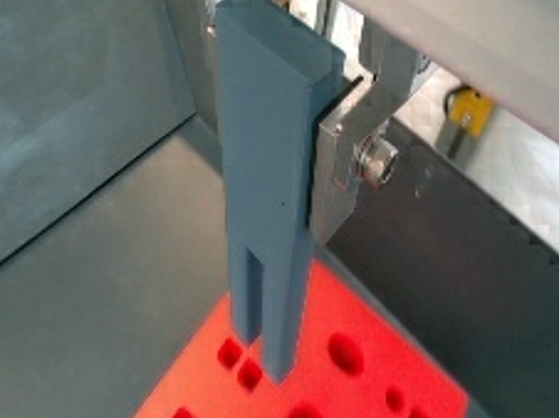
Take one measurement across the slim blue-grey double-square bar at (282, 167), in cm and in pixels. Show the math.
Actual size ≈ 14.6 cm
Endpoints: (278, 7), (288, 368)
Apparent size = sqrt((288 - 278)^2 + (368 - 7)^2) = 361 px
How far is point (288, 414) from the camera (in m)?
0.345
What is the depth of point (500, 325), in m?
0.367
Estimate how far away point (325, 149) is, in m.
0.111
